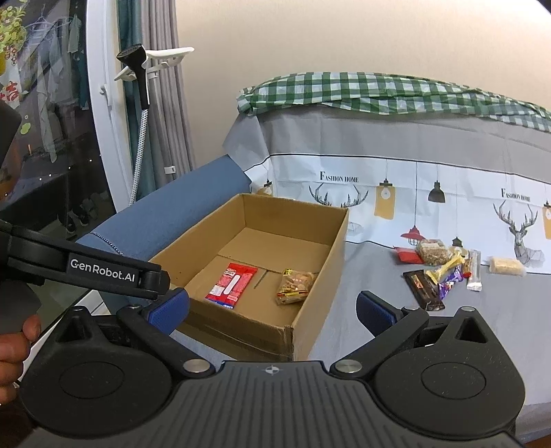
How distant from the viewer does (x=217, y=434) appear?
3.6 centimetres

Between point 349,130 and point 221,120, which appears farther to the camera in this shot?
point 221,120

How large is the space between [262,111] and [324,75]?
0.830 ft

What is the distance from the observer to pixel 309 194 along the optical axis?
0.826 metres

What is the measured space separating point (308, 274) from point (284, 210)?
0.204 m

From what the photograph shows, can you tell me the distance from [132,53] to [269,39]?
1.753 ft

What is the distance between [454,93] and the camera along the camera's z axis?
587 millimetres

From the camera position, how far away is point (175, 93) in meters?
1.023

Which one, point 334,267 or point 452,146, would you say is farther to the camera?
point 452,146

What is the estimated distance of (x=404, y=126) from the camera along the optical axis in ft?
2.227

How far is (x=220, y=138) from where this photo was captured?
113.2cm

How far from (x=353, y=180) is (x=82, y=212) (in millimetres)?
1503

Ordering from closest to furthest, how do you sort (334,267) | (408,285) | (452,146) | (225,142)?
(334,267) < (408,285) < (452,146) < (225,142)

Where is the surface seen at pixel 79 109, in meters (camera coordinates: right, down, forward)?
(-1.142, -0.719, 1.077)

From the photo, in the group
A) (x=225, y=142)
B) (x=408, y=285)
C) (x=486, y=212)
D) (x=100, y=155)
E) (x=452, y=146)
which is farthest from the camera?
(x=100, y=155)

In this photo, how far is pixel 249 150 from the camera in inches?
32.65

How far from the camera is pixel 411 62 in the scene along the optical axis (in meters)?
0.684

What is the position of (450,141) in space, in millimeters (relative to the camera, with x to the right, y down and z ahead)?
(549, -276, 626)

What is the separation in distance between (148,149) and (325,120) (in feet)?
2.275

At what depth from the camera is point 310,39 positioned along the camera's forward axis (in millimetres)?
782

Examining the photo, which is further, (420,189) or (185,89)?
(185,89)

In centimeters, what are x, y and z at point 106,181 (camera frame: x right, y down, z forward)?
(-82.3, -24.5, 107.0)

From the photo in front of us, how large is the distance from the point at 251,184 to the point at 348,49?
2.073 feet
